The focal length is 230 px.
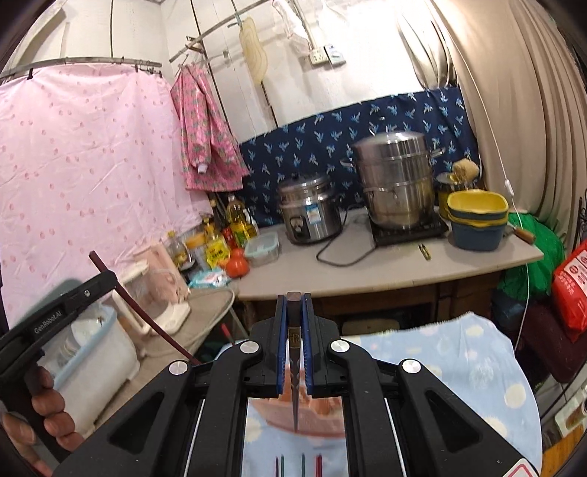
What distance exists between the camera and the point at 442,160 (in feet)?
2.75

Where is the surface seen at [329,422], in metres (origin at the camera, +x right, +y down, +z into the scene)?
(0.053, 0.270, 0.256)

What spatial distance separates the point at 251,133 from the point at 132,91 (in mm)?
734

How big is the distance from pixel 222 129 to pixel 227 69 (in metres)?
0.46

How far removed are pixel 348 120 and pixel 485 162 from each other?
26.07 inches

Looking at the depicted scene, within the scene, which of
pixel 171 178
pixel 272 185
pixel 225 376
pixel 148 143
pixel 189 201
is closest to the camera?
pixel 225 376

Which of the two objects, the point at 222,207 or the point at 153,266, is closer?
the point at 153,266

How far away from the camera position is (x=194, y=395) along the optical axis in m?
0.06

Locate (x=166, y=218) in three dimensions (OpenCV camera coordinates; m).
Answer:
(-0.607, -0.101, 0.983)

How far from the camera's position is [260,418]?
0.36 m

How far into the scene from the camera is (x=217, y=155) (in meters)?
1.08

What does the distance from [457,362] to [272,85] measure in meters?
1.38

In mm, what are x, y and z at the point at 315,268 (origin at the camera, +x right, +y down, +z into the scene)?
(78, 102, 795)

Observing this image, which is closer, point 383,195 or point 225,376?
point 225,376

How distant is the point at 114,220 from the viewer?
0.69 m

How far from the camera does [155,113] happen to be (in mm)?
906

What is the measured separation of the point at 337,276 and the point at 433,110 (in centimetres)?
87.2

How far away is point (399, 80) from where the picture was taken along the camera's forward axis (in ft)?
2.88

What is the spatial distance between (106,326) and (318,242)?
83.1cm

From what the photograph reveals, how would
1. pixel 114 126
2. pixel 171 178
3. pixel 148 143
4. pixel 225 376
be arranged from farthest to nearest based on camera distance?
pixel 171 178 → pixel 148 143 → pixel 114 126 → pixel 225 376

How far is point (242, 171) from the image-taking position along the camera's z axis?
115.1 cm

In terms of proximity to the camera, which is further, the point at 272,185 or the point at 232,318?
the point at 272,185

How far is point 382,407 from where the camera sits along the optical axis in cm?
4.7
